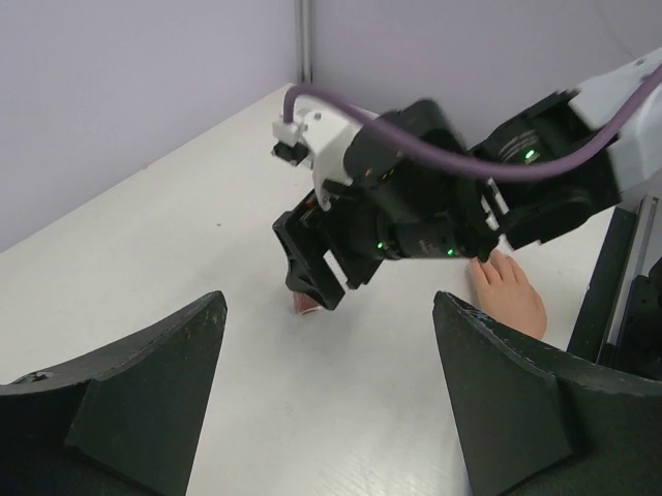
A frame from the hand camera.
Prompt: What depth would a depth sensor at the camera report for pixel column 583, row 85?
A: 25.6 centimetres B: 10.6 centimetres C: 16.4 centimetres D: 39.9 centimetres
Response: A: 25.6 centimetres

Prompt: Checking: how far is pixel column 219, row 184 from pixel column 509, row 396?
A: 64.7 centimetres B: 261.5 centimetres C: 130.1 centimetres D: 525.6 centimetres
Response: A: 64.7 centimetres

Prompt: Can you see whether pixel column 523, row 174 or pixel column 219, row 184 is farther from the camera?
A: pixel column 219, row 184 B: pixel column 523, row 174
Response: A: pixel column 219, row 184

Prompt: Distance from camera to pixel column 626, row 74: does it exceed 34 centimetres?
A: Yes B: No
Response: B: No

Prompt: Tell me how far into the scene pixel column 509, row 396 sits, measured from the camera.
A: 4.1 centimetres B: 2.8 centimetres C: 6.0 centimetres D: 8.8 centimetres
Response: D: 8.8 centimetres

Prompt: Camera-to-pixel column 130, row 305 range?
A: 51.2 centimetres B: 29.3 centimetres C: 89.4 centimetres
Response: A: 51.2 centimetres

